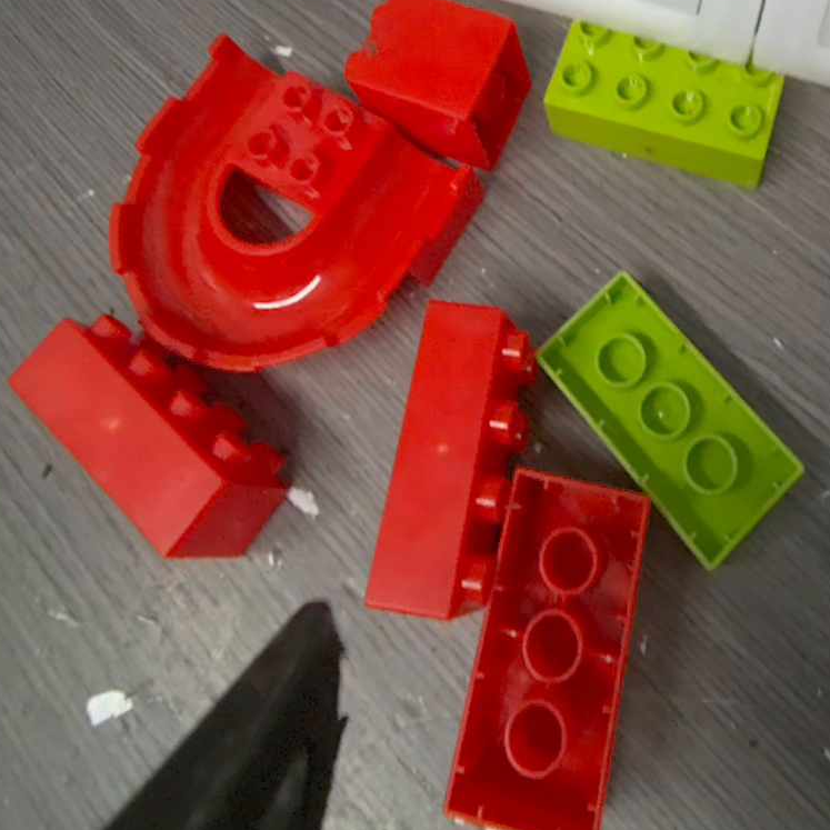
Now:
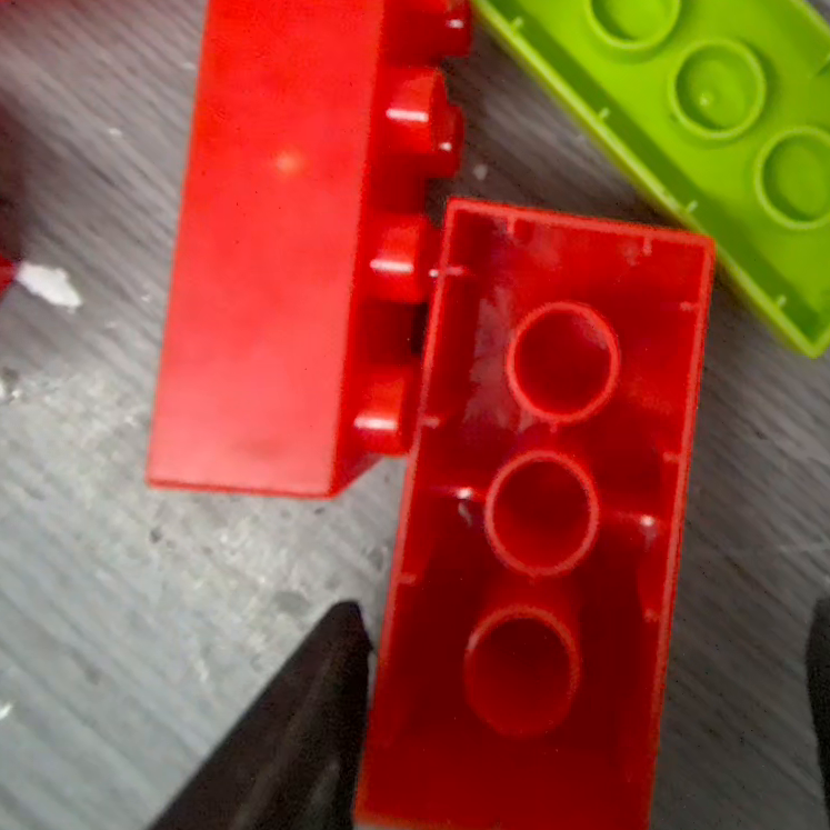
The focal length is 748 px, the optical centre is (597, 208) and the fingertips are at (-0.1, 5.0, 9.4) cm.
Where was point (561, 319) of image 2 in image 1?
[569, 536]
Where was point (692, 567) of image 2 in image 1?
[646, 704]
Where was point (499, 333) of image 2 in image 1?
[537, 542]
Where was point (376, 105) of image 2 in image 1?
[484, 419]
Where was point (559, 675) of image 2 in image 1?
[555, 743]
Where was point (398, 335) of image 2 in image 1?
[486, 539]
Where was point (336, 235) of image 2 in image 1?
[461, 485]
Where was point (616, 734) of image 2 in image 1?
[584, 782]
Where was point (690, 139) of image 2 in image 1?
[649, 438]
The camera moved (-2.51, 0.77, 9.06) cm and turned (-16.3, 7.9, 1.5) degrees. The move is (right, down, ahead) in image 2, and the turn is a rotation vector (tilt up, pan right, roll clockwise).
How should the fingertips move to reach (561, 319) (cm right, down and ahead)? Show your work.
In image 1: (569, 536)
Lens distortion: small
Corrected for the turn = (569, 536) rotated by (16.3, -7.9, -1.5) degrees = (476, 309)
Shift in x = 476 - 561 = -85 px
Pixels from centre = 476 - 597 = -121 px
Depth = (focal length * move right - pixels from centre * move ahead) / shift = (748 * (-2.51) - (-121) * 9.06) / (-85) = (-1877.48 - (-1096.26)) / (-85) = -781.22 / (-85) = 9.2 cm
Right of the camera = (x - centre x) * depth / focal length = (561 - 597) * 9.2 / 748 = -0.4 cm
Down from the camera = (y - centre y) * depth / focal length = (319 - 208) * 9.2 / 748 = 1.4 cm
Offset = (right, down, depth) - fingertips = (-0.4, 1.4, 9.2) - (-0.1, 5.0, 9.4) = (-0.3, -3.6, -0.2) cm
Between the fingers? no
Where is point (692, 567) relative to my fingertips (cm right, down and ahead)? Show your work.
In image 1: (646, 704)
Lens distortion: small
Corrected for the turn = (646, 704) rotated by (16.3, -7.9, -1.5) degrees = (551, 440)
Shift in x = 551 - 692 = -141 px
Pixels from centre = 551 - 597 = -46 px
Depth = (focal length * move right - pixels from centre * move ahead) / shift = (748 * (-2.51) - (-46) * 9.06) / (-141) = (-1877.48 - (-416.76)) / (-141) = -1460.72 / (-141) = 10.4 cm
Right of the camera ≈ 1.3 cm
Down from the camera ≈ 4.7 cm
Offset = (right, down, depth) - fingertips = (1.3, 4.7, 10.4) - (-0.1, 5.0, 9.4) = (1.4, -0.3, 1.0) cm
Between the fingers? maybe
